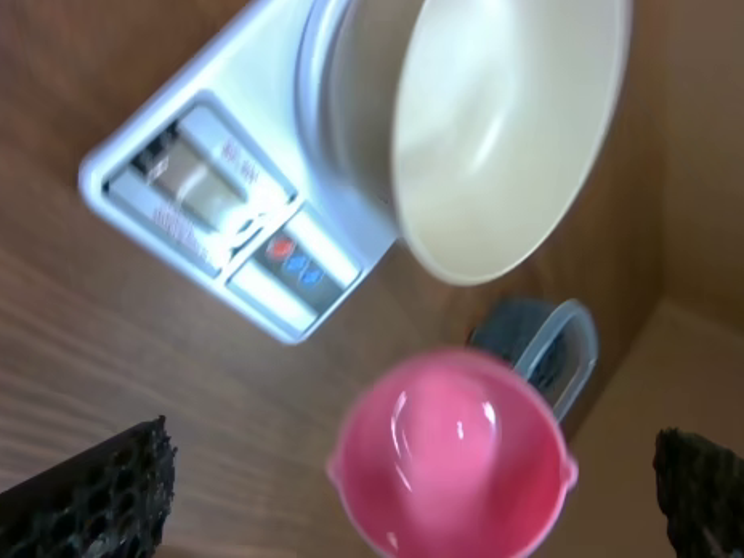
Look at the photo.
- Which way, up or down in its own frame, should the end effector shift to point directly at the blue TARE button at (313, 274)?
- Down
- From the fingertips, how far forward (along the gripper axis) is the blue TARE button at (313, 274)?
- 18.7cm
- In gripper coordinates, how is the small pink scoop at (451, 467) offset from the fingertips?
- Right 0.9cm, down 6.7cm, forward 5.9cm
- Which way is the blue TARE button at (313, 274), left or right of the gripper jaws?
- Left
